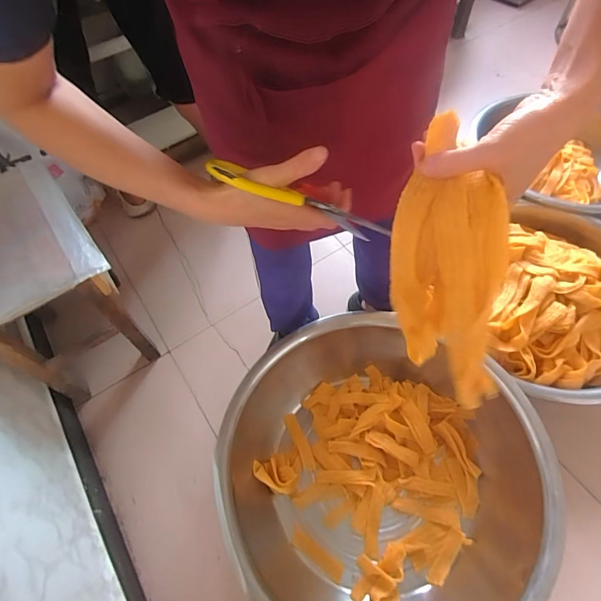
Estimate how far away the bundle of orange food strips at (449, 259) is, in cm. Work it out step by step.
Opposite edges: (457, 115), (457, 400)
Actual size ≈ 24.6 cm
Apparent size = 400 − 115 = 285 px
Focal length ≈ 390 px
Depth = focal length × actual size / apparent size = 390 × 24.6 / 285 = 33.7 cm
